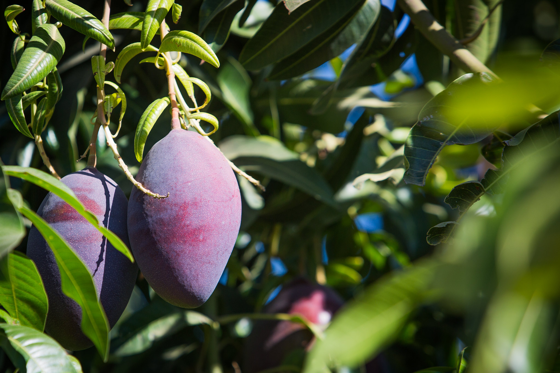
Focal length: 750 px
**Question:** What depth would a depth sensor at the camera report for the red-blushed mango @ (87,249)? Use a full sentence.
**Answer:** The range from the camera to the red-blushed mango @ (87,249) is 49.4 cm.

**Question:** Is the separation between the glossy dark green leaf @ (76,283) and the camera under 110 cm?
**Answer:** yes

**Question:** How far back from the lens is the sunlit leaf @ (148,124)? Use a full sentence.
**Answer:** The photo places the sunlit leaf @ (148,124) at a depth of 50.0 cm.

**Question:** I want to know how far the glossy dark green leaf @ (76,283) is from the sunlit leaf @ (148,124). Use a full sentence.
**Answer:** Measured point to point, the glossy dark green leaf @ (76,283) and the sunlit leaf @ (148,124) are 12.0 cm apart.

